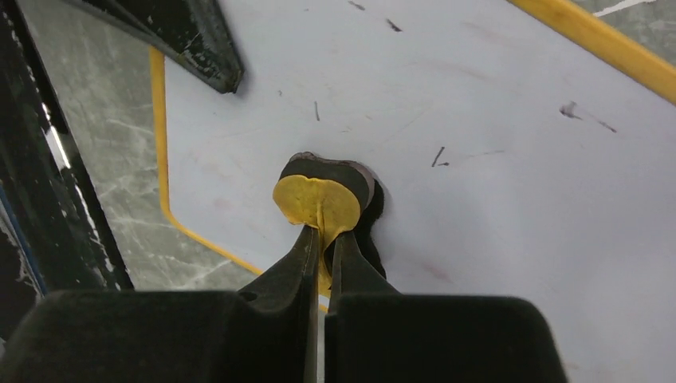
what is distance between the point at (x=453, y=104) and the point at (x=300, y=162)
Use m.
0.057m.
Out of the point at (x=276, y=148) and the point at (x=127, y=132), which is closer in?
The point at (x=276, y=148).
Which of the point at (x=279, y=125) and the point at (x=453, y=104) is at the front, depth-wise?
The point at (x=453, y=104).
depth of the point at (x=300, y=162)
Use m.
0.128m.
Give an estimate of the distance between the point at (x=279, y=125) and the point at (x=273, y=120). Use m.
0.003m.
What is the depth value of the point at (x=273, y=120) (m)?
0.136m.
